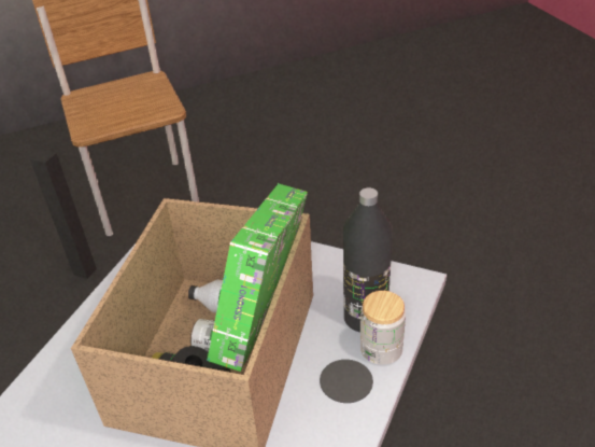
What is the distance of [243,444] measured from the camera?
110.5 cm

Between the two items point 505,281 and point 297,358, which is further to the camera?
point 505,281

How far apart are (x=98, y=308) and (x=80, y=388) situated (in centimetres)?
23.9

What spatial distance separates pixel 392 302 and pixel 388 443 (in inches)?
34.37

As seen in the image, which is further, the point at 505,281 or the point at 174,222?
the point at 505,281

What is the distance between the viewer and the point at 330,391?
1.225m

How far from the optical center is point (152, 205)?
2.880m

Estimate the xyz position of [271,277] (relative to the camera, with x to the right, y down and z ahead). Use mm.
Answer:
(-42, 89, 1104)

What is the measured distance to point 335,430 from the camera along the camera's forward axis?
3.826 ft

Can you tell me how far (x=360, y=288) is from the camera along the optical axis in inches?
49.54

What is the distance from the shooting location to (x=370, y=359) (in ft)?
4.156

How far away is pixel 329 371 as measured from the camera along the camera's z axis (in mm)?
1261

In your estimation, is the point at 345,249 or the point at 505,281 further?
the point at 505,281

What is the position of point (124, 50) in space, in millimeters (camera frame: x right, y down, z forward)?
(-700, -699, 2720)

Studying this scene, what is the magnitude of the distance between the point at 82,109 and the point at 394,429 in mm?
1674

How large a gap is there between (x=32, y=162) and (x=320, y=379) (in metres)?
1.434

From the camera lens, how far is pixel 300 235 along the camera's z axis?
4.055ft
